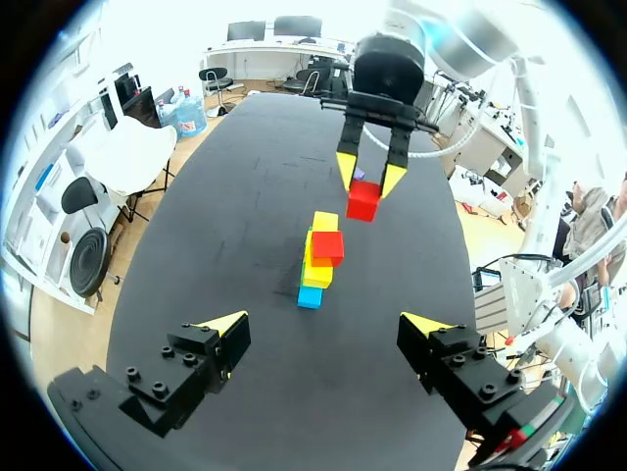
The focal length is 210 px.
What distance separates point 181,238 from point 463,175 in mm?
2132

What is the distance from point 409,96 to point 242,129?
18.30 inches

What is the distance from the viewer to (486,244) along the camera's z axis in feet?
4.857

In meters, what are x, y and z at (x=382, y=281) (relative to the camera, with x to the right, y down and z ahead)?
(0.099, 0.068, 0.330)

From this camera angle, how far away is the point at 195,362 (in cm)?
5.3

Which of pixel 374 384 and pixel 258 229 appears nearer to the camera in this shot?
pixel 374 384

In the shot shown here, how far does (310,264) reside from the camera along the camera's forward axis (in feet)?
0.746

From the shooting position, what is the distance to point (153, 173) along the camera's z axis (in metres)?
0.823

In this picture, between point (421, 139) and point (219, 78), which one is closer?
point (421, 139)

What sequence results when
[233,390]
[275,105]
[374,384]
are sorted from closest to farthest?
[233,390] → [374,384] → [275,105]

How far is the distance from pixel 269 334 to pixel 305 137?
45.4 cm

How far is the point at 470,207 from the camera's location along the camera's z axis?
65.85 inches

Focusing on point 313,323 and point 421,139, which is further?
point 421,139

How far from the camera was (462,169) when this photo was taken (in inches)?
63.25

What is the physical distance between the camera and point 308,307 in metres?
0.285

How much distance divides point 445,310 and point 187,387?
394 millimetres

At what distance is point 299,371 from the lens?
0.801ft

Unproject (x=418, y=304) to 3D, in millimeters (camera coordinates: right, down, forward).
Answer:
(165, 111, 318)

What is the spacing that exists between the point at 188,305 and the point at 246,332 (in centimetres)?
23.4

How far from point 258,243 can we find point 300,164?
20.9 cm

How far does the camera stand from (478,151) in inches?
55.82

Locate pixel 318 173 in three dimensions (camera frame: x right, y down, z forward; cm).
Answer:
(-0.9, -14.3, 42.5)

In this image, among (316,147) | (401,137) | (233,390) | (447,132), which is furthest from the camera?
(447,132)
